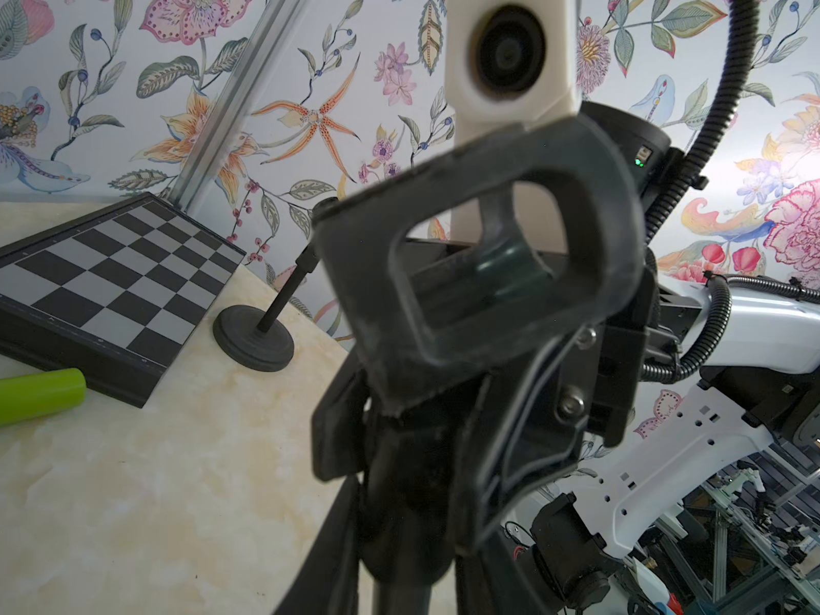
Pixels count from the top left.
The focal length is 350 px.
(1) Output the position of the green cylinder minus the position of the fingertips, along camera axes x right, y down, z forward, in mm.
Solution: (-274, 14, 140)
